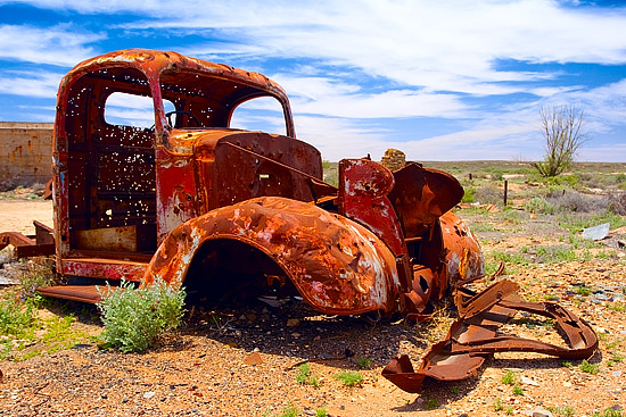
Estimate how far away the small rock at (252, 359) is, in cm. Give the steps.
Endpoints: (243, 360), (263, 360)
True size ≈ 12.2 cm
Size in the image = 263 − 243 = 20 px
Focal length ≈ 560 px
Depth = focal length × true size ÷ size in the image = 560 × 12.2 ÷ 20 = 341.6 cm
